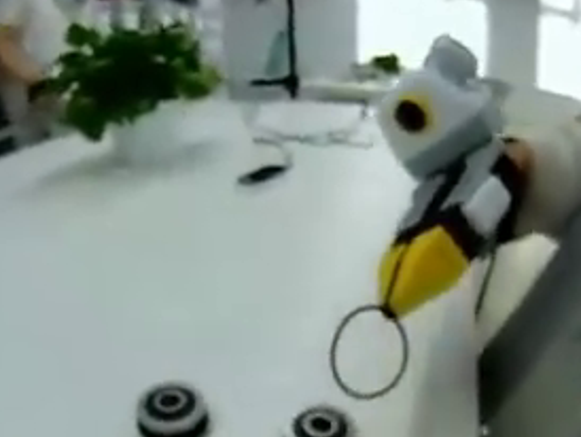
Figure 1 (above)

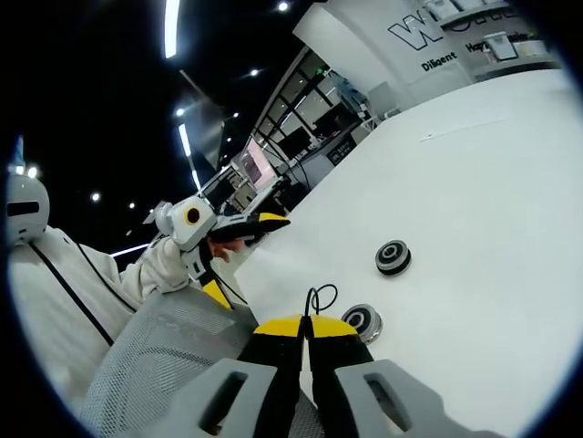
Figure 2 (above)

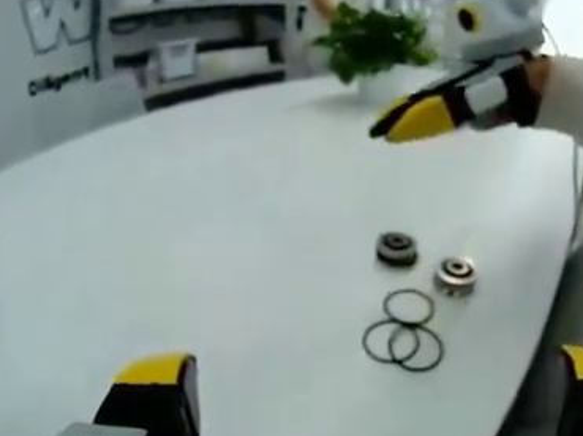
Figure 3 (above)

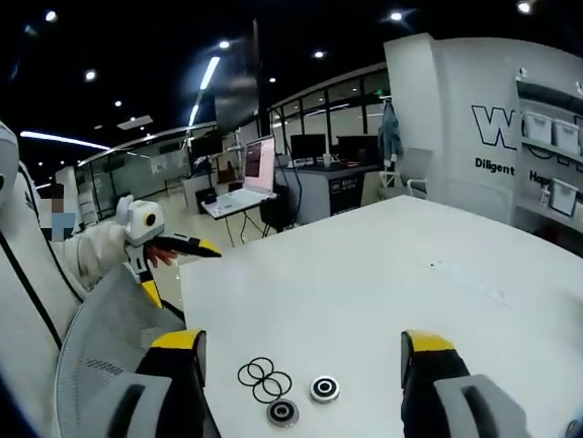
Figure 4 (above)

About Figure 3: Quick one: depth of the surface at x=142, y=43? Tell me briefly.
Approximately 2.2 metres.
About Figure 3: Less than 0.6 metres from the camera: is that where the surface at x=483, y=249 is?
Yep.
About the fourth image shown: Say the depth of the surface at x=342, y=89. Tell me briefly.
About 3.6 metres from the camera.
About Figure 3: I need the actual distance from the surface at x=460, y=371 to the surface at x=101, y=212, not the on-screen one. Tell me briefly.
I get 0.5 metres.
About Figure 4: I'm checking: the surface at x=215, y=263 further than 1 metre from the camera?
Nope.
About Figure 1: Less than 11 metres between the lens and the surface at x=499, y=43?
Yep.
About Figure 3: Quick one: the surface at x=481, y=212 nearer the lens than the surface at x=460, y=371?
Nope.
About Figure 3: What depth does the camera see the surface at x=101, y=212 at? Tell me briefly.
The depth is 0.5 metres.
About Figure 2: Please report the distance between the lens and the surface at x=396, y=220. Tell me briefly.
Roughly 0.3 metres.
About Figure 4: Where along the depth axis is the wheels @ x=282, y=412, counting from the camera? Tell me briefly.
Its depth is about 0.2 metres.
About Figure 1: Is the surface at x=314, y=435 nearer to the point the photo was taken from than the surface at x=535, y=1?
Yep.
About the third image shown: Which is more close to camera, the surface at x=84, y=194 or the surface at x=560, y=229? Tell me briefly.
The surface at x=560, y=229.
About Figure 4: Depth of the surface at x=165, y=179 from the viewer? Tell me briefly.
I'd estimate 4.9 metres.
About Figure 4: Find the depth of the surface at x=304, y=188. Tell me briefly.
It's roughly 2.6 metres from the lens.
